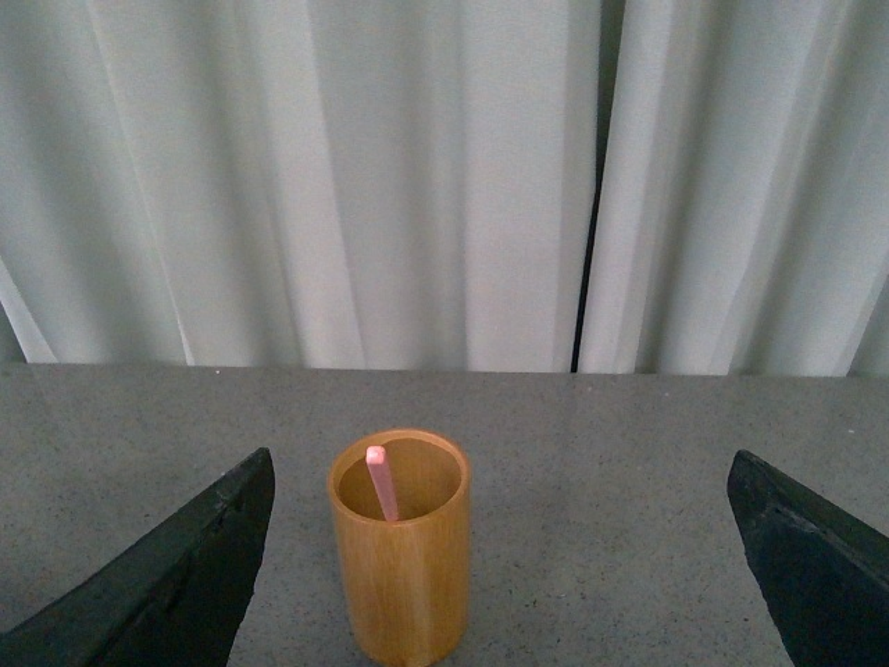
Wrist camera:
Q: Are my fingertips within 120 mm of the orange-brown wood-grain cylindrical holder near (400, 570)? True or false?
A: false
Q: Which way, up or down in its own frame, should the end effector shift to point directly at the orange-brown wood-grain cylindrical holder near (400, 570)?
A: down
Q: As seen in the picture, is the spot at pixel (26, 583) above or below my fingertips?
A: below
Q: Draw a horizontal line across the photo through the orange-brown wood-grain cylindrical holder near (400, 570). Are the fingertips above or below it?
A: above
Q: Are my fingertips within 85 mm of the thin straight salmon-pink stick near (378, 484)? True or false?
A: false
